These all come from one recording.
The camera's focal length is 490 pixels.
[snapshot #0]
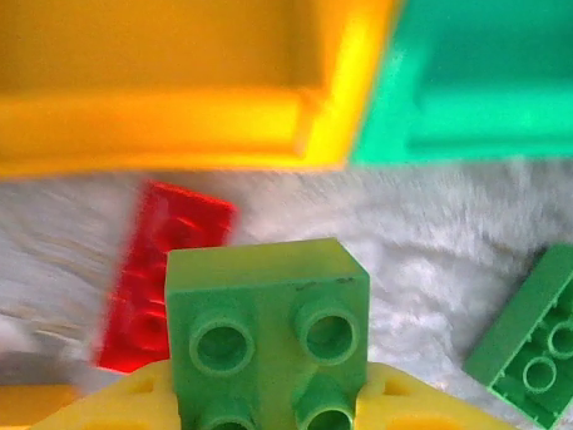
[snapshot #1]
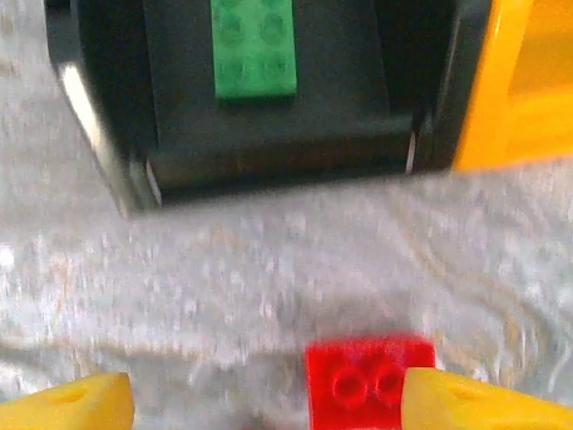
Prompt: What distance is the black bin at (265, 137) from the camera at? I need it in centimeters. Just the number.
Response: 16.5

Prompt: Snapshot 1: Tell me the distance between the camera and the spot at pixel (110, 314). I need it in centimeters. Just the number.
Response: 20.3

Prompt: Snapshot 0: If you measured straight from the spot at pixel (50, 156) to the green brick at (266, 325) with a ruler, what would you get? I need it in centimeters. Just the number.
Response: 10.9

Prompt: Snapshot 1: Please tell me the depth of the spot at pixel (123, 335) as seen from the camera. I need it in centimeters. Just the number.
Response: 20.3

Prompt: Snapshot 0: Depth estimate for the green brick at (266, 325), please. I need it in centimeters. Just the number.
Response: 7.1

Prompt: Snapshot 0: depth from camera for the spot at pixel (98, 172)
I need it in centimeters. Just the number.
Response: 17.4

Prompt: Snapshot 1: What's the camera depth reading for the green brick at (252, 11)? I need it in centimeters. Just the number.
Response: 18.8

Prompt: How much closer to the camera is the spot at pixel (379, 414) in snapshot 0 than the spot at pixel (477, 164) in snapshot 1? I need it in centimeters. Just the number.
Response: 10.5

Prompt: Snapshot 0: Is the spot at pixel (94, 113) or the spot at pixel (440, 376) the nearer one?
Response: spot at pixel (94, 113)

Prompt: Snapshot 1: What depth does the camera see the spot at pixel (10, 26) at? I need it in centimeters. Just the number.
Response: 20.7

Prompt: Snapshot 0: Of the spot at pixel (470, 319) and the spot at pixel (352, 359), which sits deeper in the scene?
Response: spot at pixel (470, 319)

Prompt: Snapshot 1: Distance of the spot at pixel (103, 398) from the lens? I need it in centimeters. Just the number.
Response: 7.7

